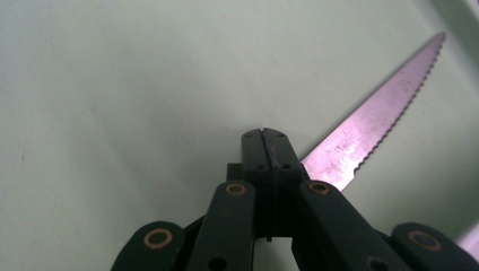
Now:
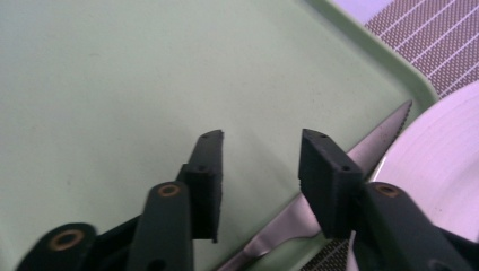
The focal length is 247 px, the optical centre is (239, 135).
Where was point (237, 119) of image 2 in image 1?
[258, 107]
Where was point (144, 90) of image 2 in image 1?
[131, 42]
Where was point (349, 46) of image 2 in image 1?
[440, 27]
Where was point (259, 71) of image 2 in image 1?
[299, 42]
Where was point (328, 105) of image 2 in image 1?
[386, 111]
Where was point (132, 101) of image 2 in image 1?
[114, 55]
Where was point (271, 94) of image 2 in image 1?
[311, 80]
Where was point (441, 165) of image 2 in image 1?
out of view
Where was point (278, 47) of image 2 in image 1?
[334, 10]
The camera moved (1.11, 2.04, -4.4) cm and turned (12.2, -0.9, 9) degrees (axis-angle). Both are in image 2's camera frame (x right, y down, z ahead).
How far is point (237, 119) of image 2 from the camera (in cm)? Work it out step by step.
Same point in image 1: (258, 107)
Lens distortion: small
Without the rotation = (258, 107) rotated by (-12.2, 0.9, -9) degrees = (261, 157)
Shift in y = 157 - 119 = 38 px
Pixels from centre = 157 - 135 = 22 px
Depth = (focal length * move down - pixels from centre * move ahead) / shift = (247 * 2.04 - 22 * (-4.4)) / 38 = (503.88 - (-96.8)) / 38 = 600.68 / 38 = 15.8 cm
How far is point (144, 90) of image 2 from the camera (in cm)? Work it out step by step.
Same point in image 1: (131, 42)
Lens distortion: small
Without the rotation = (131, 42) rotated by (-12.2, 0.9, -9) degrees = (132, 115)
Shift in y = 115 - 90 = 25 px
Pixels from centre = 115 - 135 = -20 px
Depth = (focal length * move down - pixels from centre * move ahead) / shift = (247 * 2.04 - (-20) * (-4.4)) / 25 = (503.88 - 88) / 25 = 415.88 / 25 = 16.6 cm
